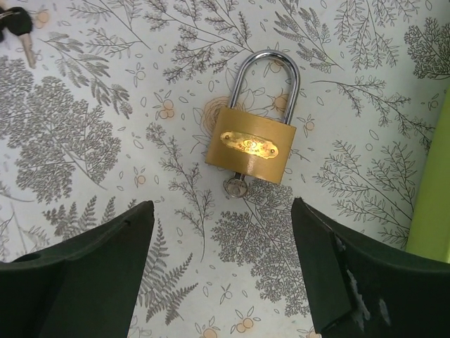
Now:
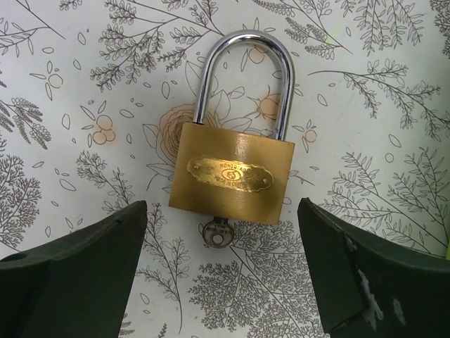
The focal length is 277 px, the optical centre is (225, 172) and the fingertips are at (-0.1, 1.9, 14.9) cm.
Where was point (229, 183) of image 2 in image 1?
[248, 150]
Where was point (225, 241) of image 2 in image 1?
[241, 193]
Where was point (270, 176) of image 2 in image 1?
[277, 148]
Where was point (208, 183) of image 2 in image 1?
[233, 148]
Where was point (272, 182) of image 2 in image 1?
[278, 153]
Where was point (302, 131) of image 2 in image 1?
[304, 121]
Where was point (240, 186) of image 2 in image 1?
[255, 152]
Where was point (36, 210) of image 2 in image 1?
[116, 159]
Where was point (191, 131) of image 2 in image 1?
[225, 112]
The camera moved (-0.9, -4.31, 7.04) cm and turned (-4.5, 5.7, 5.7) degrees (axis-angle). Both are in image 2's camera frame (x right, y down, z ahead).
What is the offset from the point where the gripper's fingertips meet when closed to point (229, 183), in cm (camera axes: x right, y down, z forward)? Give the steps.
Same point in image 1: (248, 150)
Lens distortion: small
Without the rotation = (248, 150) rotated by (4.5, -5.7, -5.7) degrees = (217, 127)
Parallax in y = 127 − 183 = -56 px
Pixels from centre = 127 − 172 = -45 px
Depth = (focal length × move down − pixels from centre × move ahead) / parallax = (277 × (-4.31) − (-45) × 7.04) / (-56) = (-1193.87 − (-316.8)) / (-56) = -877.07 / (-56) = 15.7 cm
Right of the camera = (x − centre x) × depth / focal length = (229 − 225) × 15.7 / 277 = 0.2 cm
Down from the camera = (y − centre y) × depth / focal length = (183 − 172) × 15.7 / 277 = 0.6 cm
Offset = (right, down, depth) − fingertips = (0.2, 0.6, 15.7) − (-0.1, 1.9, 14.9) = (0.3, -1.3, 0.8) cm
If I closed now, would that point be between the fingertips? maybe
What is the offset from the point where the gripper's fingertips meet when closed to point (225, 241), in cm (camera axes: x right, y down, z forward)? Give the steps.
Same point in image 1: (241, 193)
Lens distortion: small
Without the rotation = (241, 193) rotated by (4.5, -5.7, -5.7) degrees = (214, 171)
Parallax in y = 171 − 241 = -70 px
Pixels from centre = 171 − 172 = -1 px
Depth = (focal length × move down − pixels from centre × move ahead) / parallax = (277 × (-4.31) − (-1) × 7.04) / (-70) = (-1193.87 − (-7.04)) / (-70) = -1186.83 / (-70) = 17.0 cm
Right of the camera = (x − centre x) × depth / focal length = (225 − 225) × 17.0 / 277 = 0.0 cm
Down from the camera = (y − centre y) × depth / focal length = (241 − 172) × 17.0 / 277 = 4.2 cm
Offset = (right, down, depth) − fingertips = (0.0, 4.2, 17.0) − (-0.1, 1.9, 14.9) = (0.1, 2.3, 2.1) cm
If I closed now, would that point be between the fingertips? no
